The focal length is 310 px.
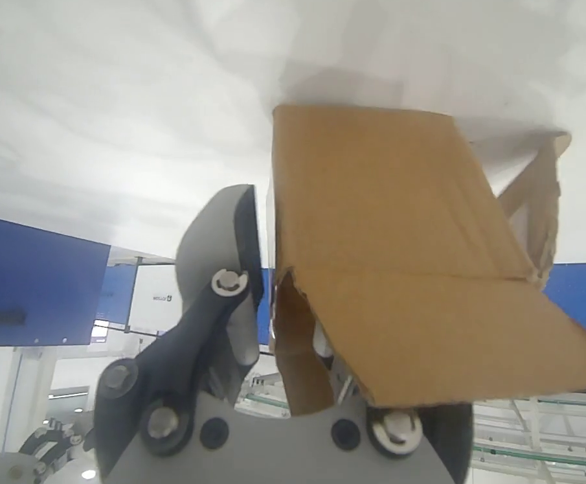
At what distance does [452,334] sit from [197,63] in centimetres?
12.4

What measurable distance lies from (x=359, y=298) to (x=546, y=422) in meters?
5.327

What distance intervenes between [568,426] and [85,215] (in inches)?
204.88

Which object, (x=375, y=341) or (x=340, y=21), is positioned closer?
(x=375, y=341)

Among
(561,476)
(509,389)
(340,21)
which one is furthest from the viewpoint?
(561,476)

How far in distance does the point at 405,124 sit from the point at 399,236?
6.3cm

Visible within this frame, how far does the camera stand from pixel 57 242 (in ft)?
1.782

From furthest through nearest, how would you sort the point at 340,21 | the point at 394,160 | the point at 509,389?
1. the point at 394,160
2. the point at 340,21
3. the point at 509,389

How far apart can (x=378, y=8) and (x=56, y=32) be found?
113 mm

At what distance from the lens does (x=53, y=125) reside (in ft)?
0.530

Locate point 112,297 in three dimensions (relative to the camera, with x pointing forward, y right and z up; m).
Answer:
(4.813, -2.834, -0.871)

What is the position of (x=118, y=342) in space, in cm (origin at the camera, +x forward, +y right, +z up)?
(605.4, -342.4, -197.8)

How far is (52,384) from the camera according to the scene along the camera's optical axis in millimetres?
5438

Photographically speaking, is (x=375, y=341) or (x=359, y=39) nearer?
(x=375, y=341)

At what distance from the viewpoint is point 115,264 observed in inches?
198.54

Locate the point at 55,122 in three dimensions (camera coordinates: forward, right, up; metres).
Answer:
(0.159, -0.132, 0.065)

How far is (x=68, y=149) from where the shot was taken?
0.190 meters

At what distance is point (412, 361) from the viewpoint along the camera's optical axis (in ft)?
0.222

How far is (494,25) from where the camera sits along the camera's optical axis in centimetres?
9.1

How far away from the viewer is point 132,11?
9.2 centimetres

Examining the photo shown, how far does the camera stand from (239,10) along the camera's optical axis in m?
0.091

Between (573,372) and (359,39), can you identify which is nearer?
(573,372)

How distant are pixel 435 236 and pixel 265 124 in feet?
0.328
